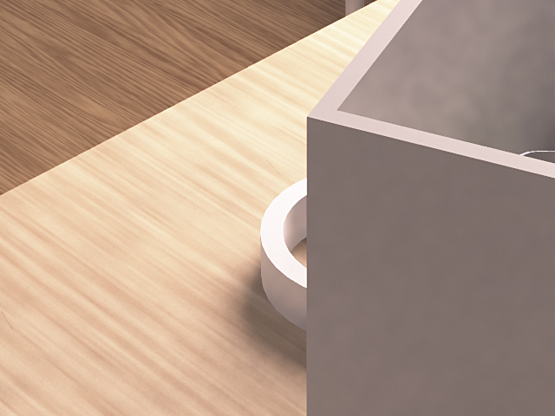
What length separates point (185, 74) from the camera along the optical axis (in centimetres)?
252.7

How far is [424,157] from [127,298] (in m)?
0.313

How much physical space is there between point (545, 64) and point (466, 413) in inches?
8.86

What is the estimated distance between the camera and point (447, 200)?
1.325 ft

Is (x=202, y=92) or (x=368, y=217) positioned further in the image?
(x=202, y=92)

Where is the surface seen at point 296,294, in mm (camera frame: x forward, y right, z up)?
(664, 8, -36)

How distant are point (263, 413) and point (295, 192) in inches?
4.70

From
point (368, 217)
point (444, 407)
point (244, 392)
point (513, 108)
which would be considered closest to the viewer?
point (368, 217)

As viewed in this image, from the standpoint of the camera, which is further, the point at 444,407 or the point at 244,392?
the point at 244,392

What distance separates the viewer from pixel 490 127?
0.571 meters

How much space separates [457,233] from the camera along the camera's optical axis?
1.340 ft

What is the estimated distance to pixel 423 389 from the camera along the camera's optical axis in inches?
17.55

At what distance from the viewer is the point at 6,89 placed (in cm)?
249.6

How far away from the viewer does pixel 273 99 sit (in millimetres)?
816

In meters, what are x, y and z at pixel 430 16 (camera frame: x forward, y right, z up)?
(0.467, 0.045, 0.057)

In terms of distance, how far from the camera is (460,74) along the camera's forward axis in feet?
1.691

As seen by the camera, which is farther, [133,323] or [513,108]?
[133,323]

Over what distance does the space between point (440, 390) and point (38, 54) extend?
7.225ft

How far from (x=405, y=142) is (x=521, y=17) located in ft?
0.625

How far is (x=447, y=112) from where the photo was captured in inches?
20.12

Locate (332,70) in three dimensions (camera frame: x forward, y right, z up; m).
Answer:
(0.837, 0.029, 0.073)

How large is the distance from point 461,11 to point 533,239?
0.396 feet

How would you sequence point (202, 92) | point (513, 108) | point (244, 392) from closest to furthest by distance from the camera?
1. point (513, 108)
2. point (244, 392)
3. point (202, 92)
